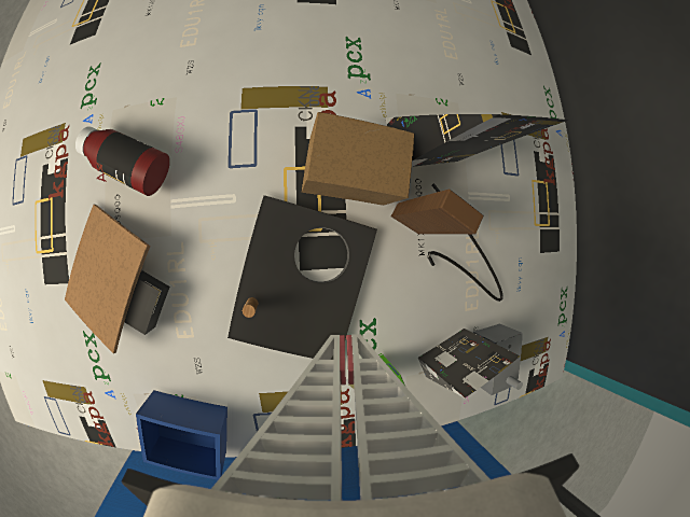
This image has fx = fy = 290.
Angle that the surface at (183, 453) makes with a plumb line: 0°
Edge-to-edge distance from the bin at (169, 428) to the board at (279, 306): 8.5 cm
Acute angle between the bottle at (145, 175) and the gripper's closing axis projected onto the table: 28°
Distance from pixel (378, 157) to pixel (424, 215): 6.0 cm
